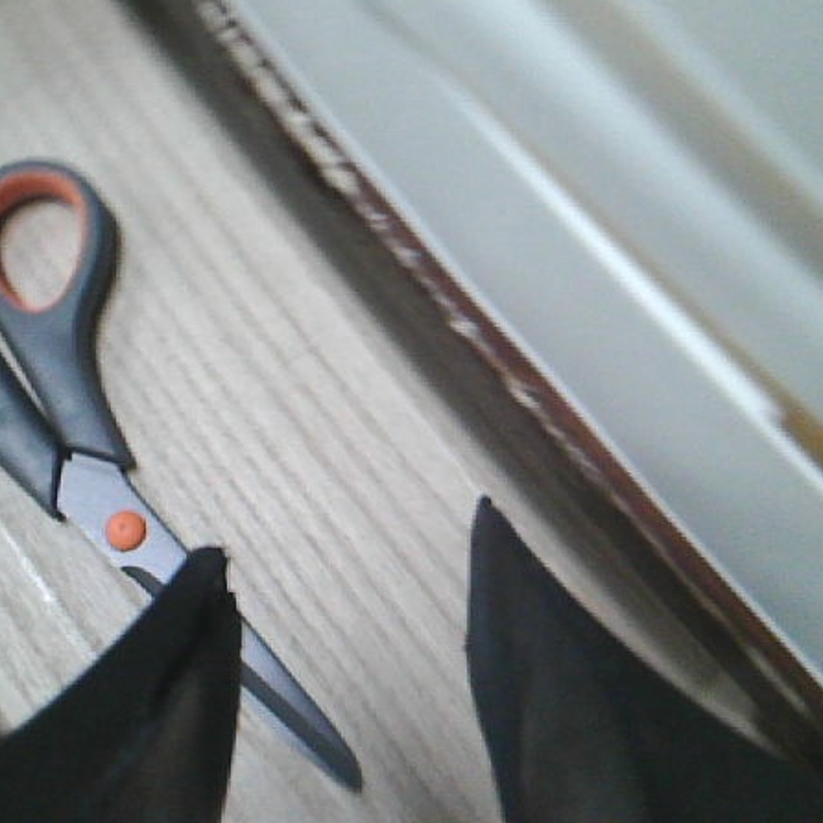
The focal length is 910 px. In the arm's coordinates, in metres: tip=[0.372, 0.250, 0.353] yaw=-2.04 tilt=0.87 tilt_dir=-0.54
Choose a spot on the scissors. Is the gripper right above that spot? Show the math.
Scissors: pixel (65, 453)
Where the gripper would land: (330, 724)
Gap right in the picture ≈ -0.067 m
Gap up in the picture ≈ 0.063 m
Picture right, in the arm's axes = (cos(yaw), sin(yaw)) = (cos(-2.04), sin(-2.04)) = (-0.452, -0.892)
Picture up, in the arm's axes = (-sin(yaw), cos(yaw)) = (0.892, -0.452)
Move = gap right · picture right + gap up · picture up = -0.067 · (-0.452, -0.892) + 0.063 · (0.892, -0.452) = (0.086, 0.031) m
Goal = tip + move = (0.372, 0.250) + (0.086, 0.031) = (0.458, 0.281) m
Distance to move = √(0.086² + 0.031²) = 0.091 m
Lined up (within 0.02 m)? 0.091 ≥ 0.02, so no
